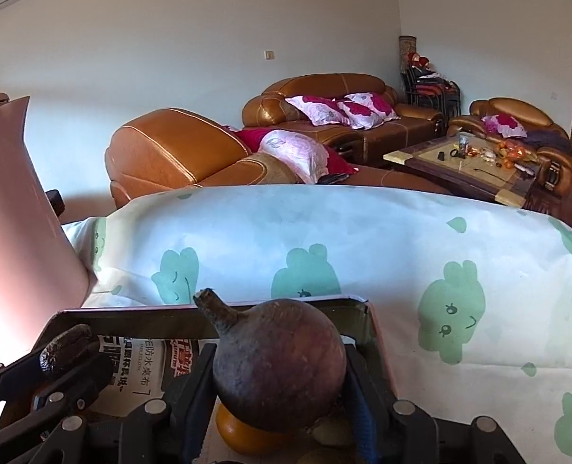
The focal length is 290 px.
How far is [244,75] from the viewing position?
227.6cm

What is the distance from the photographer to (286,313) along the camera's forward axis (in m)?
0.093

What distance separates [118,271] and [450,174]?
143.2cm

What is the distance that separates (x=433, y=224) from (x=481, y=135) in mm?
3234

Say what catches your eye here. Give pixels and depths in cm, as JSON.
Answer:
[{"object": "stem", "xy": [213, 309], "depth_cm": 8.7}]

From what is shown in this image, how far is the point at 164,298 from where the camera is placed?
203mm

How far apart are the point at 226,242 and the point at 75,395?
0.434 ft

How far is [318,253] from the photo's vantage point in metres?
0.172

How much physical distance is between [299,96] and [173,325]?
2.391 meters

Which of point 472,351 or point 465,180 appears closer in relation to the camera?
point 472,351

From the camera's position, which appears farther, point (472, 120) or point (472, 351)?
point (472, 120)

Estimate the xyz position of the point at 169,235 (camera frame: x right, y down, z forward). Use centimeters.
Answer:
(-8.7, 0.1, 20.7)

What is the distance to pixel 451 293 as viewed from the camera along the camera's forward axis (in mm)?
150

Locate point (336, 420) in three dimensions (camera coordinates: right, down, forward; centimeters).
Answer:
(2.2, 7.9, 10.3)

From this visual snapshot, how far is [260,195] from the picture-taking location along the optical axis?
212 mm

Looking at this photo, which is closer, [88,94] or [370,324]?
[370,324]

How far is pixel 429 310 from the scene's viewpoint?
0.507 ft

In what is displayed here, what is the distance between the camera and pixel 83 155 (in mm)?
1655
